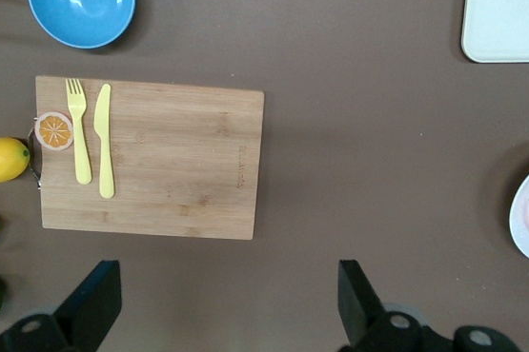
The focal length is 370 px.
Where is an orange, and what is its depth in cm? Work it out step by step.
Pixel: (52, 127)
Edges: (53, 111), (53, 149)
Span in pixels = 149 - 111 = 38 px
Real span ≈ 5.7 cm
Distance from the camera = focal length × real span / span in pixels = 370 × 5.7 / 38 = 55.5 cm
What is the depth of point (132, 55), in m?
0.539
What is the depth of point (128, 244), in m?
0.597
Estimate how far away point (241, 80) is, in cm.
55.3
